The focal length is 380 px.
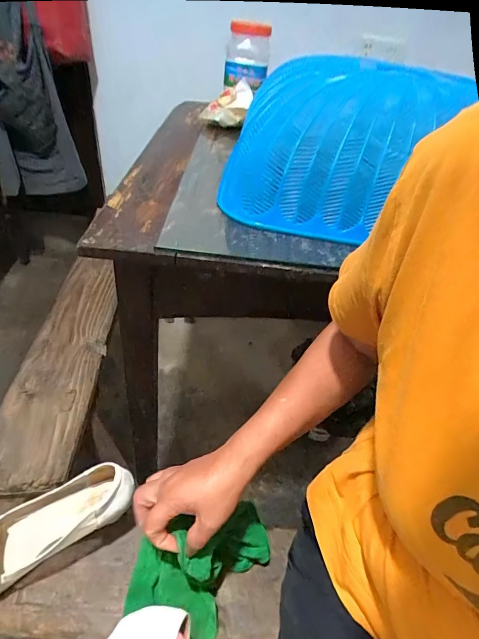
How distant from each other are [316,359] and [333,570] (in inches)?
8.28

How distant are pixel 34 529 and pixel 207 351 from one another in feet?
2.989

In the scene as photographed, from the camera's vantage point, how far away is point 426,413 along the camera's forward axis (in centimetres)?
22.5

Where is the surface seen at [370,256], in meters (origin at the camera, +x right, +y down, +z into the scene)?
(0.100, -0.048, 0.286)

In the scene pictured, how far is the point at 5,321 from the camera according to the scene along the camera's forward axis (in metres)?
1.422

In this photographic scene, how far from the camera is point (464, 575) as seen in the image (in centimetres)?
21.1

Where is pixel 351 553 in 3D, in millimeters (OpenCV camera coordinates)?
(102, 213, 341)

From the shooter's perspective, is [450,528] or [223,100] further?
[223,100]

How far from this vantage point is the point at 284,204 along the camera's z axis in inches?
19.87

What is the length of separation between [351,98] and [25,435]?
0.654 m

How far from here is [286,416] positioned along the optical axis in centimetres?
42.3

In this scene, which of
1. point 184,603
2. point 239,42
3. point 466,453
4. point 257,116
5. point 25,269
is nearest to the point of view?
point 466,453

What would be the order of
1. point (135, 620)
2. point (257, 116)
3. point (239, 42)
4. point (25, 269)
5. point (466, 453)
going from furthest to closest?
point (25, 269) > point (239, 42) > point (257, 116) > point (135, 620) > point (466, 453)

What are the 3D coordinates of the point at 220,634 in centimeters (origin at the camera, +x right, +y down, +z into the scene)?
(-2.3, 37.2, 44.3)

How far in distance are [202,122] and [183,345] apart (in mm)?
757

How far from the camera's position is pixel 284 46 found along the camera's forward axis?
844 mm

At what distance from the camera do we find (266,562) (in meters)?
0.488

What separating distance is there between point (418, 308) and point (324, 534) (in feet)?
0.879

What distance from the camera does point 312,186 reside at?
0.484 metres

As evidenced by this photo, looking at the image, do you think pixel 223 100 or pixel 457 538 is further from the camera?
pixel 223 100

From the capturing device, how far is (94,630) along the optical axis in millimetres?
436

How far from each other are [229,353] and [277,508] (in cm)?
55.2
